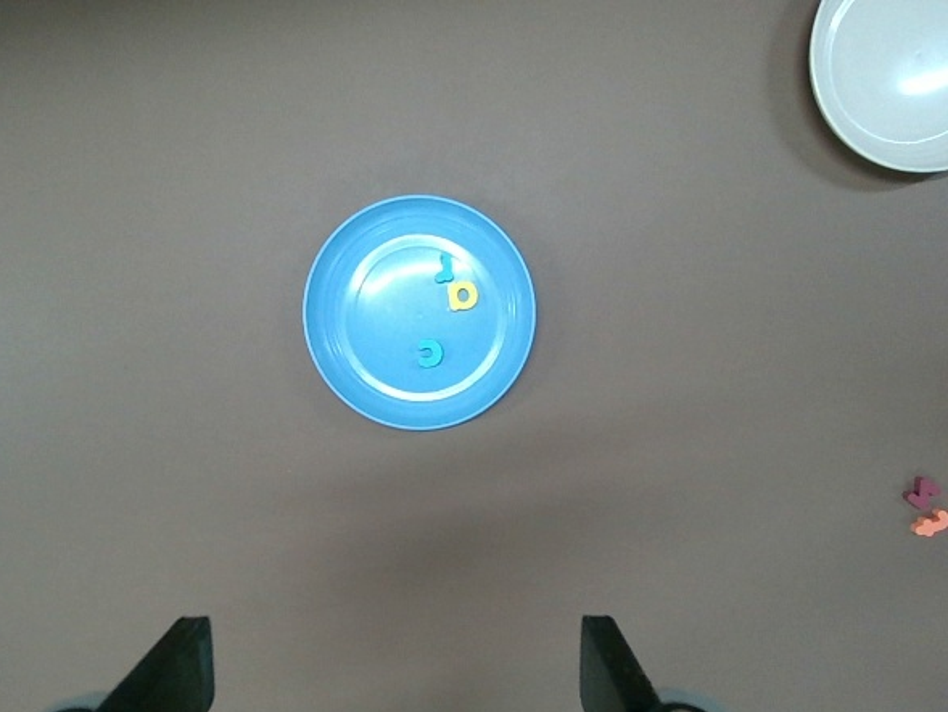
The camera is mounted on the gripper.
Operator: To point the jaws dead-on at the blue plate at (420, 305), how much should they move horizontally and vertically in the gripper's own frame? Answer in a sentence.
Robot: To line the gripper up with the blue plate at (420, 305) in its own frame, it should move 5 millimeters left and 106 millimeters up.
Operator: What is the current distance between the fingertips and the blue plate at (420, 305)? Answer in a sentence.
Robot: Measured from the fingertips, the blue plate is 407 millimeters away.
